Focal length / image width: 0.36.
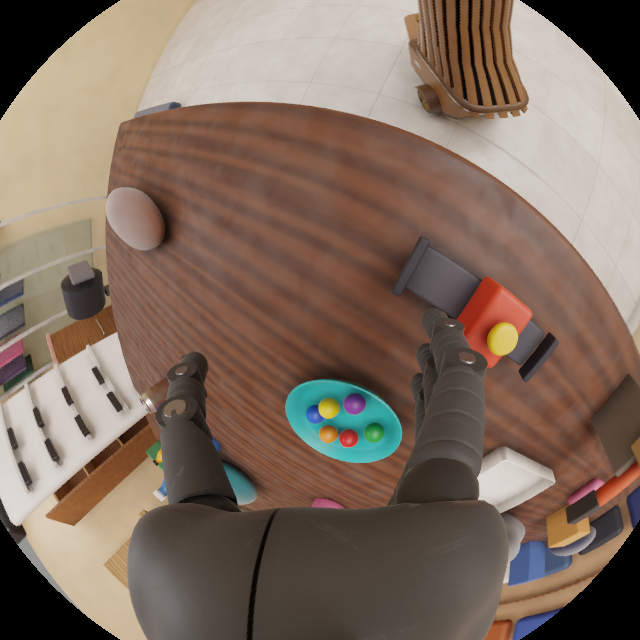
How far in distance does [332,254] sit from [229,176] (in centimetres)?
15.7

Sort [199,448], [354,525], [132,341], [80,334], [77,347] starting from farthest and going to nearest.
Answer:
[80,334]
[77,347]
[132,341]
[199,448]
[354,525]

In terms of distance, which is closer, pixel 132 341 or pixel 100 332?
pixel 132 341

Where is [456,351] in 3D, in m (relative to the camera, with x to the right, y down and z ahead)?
(0.051, 0.012, 0.074)

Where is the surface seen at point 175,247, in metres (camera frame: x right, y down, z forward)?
(-0.224, -0.113, 0.291)

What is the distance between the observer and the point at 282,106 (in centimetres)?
15.9

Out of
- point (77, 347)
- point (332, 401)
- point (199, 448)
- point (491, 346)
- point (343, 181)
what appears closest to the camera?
point (199, 448)

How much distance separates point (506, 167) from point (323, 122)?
1.027 meters

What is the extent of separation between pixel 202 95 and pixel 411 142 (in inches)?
75.38

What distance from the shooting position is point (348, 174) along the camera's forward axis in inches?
6.71

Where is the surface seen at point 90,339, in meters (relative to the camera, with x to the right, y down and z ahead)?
(-2.034, 0.173, 1.273)

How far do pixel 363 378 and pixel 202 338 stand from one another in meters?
0.264

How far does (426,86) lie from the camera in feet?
1.578

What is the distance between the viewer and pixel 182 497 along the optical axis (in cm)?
4.3

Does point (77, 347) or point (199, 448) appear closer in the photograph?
point (199, 448)

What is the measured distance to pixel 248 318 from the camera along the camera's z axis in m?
0.280

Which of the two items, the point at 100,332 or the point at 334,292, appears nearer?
the point at 334,292

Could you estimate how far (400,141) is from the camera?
141 mm

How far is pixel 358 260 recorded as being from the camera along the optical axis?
0.654 ft

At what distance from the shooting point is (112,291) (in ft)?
1.622

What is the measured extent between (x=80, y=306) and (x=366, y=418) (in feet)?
6.247

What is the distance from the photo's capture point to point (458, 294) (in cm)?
15.5

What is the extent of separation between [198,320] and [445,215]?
1.168ft
